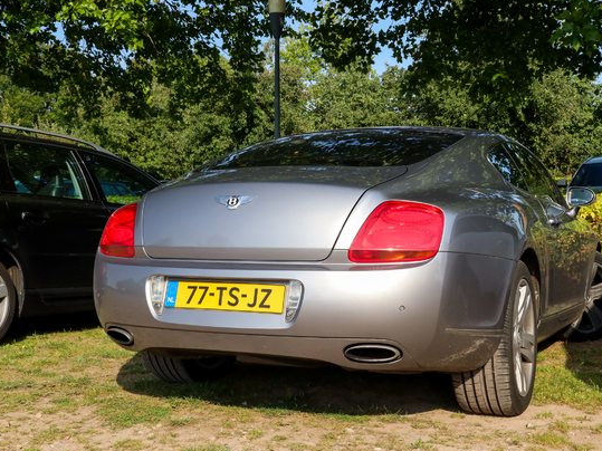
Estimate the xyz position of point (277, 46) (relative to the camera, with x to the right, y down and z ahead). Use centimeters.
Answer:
(-34, -261, 1017)

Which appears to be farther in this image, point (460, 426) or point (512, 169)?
point (512, 169)

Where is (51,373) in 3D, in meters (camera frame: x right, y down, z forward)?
(-1.59, 0.95, 4.50)

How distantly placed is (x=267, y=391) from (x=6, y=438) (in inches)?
57.0

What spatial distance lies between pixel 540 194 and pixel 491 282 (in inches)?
61.8

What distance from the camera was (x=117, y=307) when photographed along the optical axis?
3375 mm

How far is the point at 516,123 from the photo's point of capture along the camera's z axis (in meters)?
35.4

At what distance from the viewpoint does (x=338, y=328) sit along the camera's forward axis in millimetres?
2906

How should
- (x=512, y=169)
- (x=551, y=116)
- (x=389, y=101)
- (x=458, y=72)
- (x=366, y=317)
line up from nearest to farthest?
1. (x=366, y=317)
2. (x=512, y=169)
3. (x=458, y=72)
4. (x=551, y=116)
5. (x=389, y=101)

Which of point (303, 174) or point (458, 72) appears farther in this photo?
point (458, 72)

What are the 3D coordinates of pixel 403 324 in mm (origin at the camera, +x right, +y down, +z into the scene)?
(424, 408, 2876)

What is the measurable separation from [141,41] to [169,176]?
35.2m

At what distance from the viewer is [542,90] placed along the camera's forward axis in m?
33.5

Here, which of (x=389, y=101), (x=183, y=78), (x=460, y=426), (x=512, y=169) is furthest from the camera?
(x=389, y=101)

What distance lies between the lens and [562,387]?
13.3 feet

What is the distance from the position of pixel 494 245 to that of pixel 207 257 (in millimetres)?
1336

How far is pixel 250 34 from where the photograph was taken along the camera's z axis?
17.0 metres

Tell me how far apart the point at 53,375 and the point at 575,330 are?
3920mm

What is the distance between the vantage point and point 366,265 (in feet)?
9.51

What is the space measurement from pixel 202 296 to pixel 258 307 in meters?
0.29

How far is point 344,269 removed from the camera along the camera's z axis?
2915 mm

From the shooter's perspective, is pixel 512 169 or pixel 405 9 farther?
pixel 405 9

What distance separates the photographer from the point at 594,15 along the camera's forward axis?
26.5 feet
